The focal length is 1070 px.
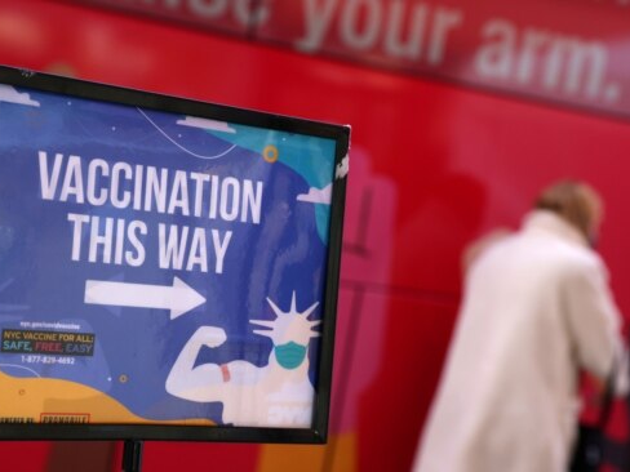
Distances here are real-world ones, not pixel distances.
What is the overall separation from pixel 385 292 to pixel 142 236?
6.33 feet

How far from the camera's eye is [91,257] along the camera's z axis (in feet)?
3.50

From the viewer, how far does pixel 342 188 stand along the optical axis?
1195 millimetres

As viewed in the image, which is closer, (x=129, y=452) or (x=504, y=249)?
(x=129, y=452)

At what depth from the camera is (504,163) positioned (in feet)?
10.3

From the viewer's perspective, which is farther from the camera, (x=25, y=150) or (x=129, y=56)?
(x=129, y=56)

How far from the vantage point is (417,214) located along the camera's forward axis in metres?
3.04

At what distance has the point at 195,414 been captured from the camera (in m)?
1.10

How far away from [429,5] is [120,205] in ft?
6.77

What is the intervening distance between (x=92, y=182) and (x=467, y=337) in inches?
73.7

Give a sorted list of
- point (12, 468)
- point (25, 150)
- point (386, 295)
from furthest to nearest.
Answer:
point (386, 295), point (12, 468), point (25, 150)

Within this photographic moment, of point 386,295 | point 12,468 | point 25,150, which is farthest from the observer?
point 386,295

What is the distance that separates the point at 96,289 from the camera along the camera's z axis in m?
1.07

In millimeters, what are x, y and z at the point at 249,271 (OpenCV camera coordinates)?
(-69, 38, 1136)

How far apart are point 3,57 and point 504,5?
140 cm

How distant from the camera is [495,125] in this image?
311 cm

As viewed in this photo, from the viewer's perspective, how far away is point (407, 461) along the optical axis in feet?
10.1

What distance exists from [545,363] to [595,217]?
453 millimetres

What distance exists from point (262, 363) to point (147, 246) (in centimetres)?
17

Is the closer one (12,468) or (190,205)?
(190,205)

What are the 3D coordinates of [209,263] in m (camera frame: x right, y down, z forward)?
(-0.11, 0.03, 1.12)

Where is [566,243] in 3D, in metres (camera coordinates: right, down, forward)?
(0.65, 0.02, 2.77)

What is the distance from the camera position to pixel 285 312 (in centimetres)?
115
